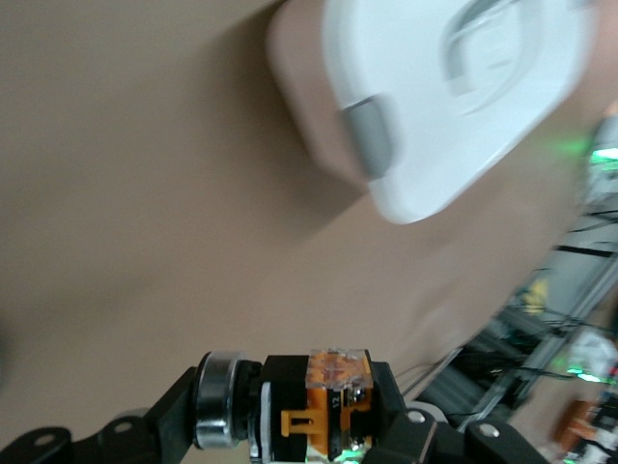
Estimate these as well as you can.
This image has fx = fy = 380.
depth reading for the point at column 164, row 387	45 centimeters
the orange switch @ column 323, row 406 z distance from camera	12 centimeters
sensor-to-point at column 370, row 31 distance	26 centimeters
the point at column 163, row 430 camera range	11 centimeters
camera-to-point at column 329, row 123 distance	32 centimeters
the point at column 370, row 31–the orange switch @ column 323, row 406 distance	25 centimeters
